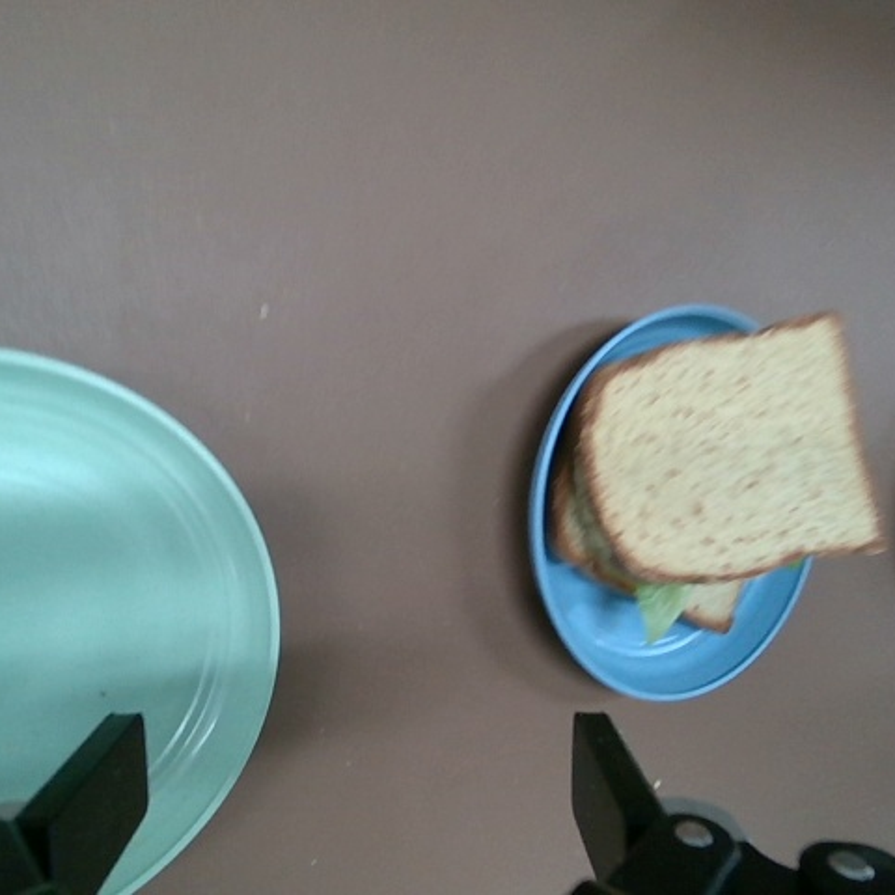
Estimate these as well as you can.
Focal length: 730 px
What advance is still needed to bring the fingertips level with the mint-green plate near column 34, row 560, in inches? Reply in plain English.
Answer:
It's 3 in.
how far to the top slice from the fingertips
Give it in inches. Reply in plain English.
Answer:
The top slice is 9 in away.
The mint-green plate near column 34, row 560 on the left side of the tool?
Answer:
yes
What about the blue plate near column 688, row 662, within 5 in of the jaw tips?
Answer:
no
in my own camera frame should I move up or down so I'm pointing straight at the mint-green plate near column 34, row 560
Reply in plain English.
Answer:
Up, in the camera frame.
